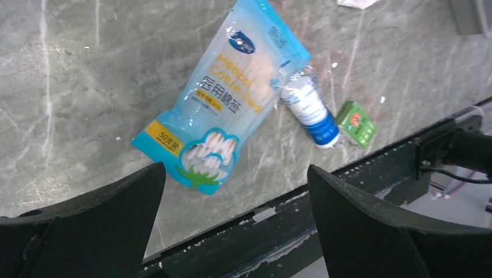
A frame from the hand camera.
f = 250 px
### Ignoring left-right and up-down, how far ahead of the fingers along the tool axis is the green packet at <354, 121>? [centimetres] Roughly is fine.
12 centimetres

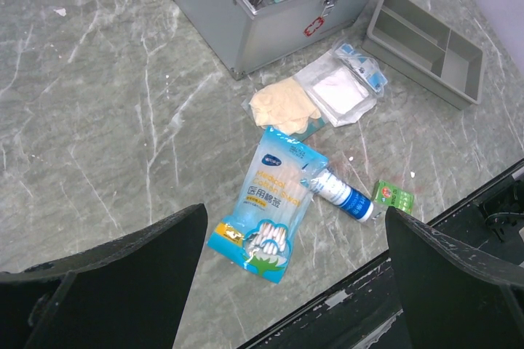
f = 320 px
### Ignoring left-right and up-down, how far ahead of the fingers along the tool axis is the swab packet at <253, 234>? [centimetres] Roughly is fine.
9 centimetres

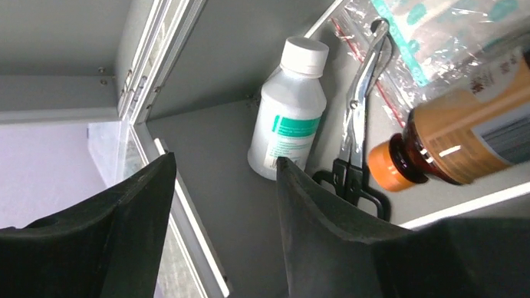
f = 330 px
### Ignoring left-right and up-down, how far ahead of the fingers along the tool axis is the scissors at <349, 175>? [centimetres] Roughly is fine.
4 centimetres

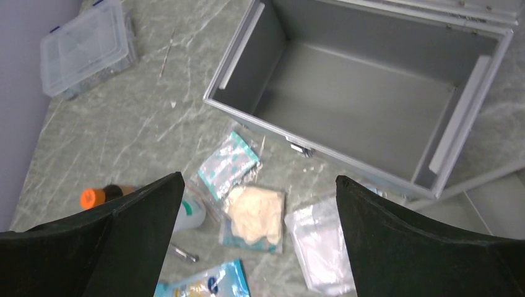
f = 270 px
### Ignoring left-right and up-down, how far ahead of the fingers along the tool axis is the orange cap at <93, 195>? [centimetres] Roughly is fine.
10 centimetres

